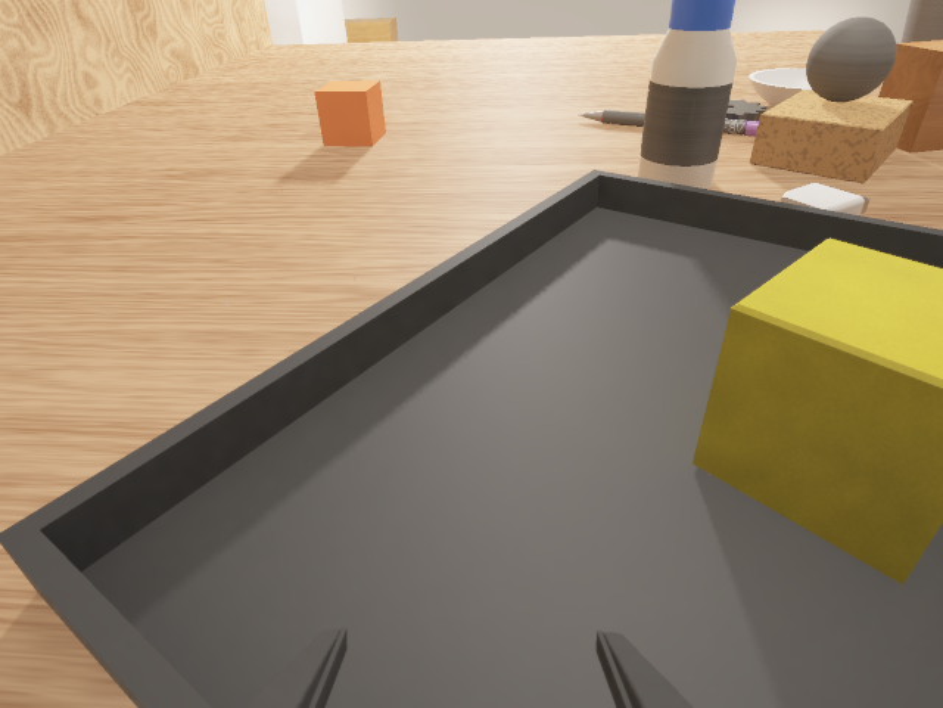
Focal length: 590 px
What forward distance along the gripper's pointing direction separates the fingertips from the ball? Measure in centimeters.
24.6 cm

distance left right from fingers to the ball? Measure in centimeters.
right by 21.3 cm

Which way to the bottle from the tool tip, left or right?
right

